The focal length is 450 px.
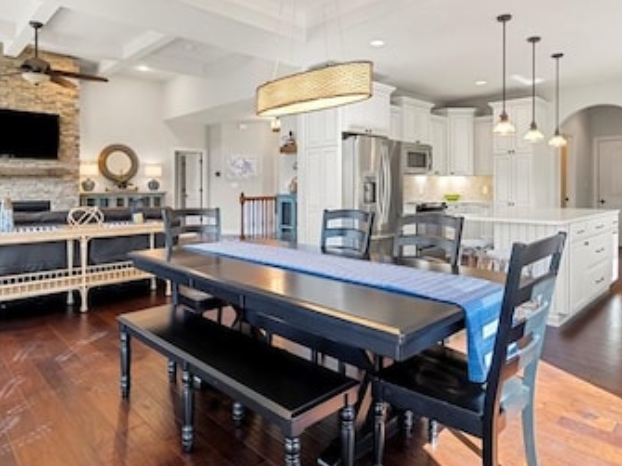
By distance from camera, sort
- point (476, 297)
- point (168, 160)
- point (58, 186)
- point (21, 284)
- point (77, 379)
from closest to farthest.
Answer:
1. point (476, 297)
2. point (77, 379)
3. point (21, 284)
4. point (58, 186)
5. point (168, 160)

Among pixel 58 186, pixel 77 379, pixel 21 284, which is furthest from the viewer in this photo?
pixel 58 186

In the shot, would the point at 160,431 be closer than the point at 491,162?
Yes

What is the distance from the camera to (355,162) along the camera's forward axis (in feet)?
17.3

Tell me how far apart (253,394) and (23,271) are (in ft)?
11.6

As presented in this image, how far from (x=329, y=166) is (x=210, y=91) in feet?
12.5

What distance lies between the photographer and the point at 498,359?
1.47 metres

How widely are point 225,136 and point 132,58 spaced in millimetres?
3136

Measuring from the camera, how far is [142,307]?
4.51 metres

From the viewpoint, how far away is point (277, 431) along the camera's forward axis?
232cm

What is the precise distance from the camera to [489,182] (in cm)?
750

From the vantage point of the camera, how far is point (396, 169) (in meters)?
5.81

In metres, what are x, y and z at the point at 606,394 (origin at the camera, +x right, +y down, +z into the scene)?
(1.69, 0.90, 2.58)

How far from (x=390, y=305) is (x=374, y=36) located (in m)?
3.49

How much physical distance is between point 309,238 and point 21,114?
18.6 ft

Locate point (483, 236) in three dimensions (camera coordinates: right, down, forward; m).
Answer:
(1.75, 0.01, 4.44)

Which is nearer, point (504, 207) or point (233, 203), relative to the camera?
point (504, 207)

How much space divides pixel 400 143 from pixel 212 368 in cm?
458

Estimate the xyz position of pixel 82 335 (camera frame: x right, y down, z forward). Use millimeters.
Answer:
(-1767, 765, 3766)

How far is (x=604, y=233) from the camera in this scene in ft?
15.0

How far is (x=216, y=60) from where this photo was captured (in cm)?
768

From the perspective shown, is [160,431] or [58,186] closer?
[160,431]

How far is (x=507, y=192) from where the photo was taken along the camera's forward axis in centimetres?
677
